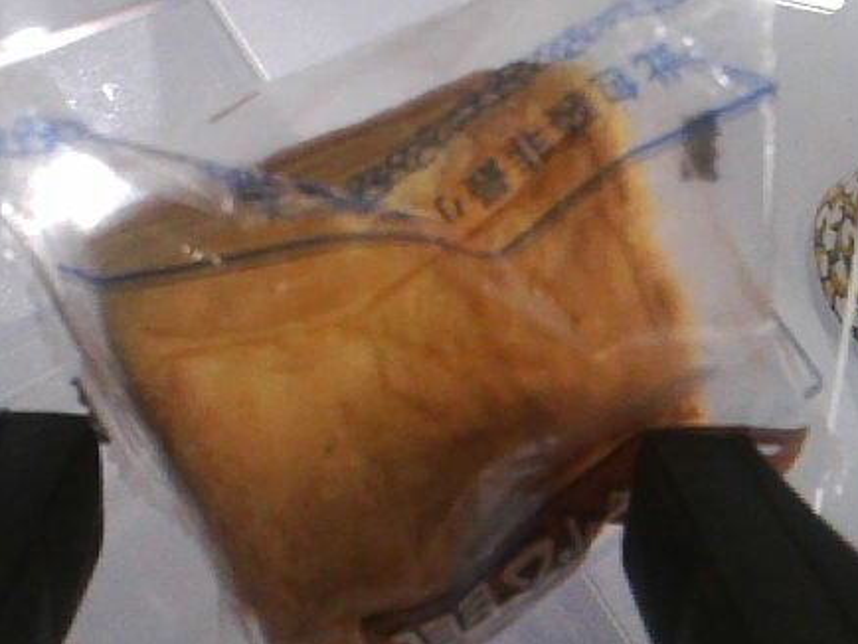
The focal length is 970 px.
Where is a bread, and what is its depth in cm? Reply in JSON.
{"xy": [370, 394], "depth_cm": 10.2}
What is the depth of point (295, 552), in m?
0.100
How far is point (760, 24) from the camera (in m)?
0.392
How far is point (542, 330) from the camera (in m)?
0.110
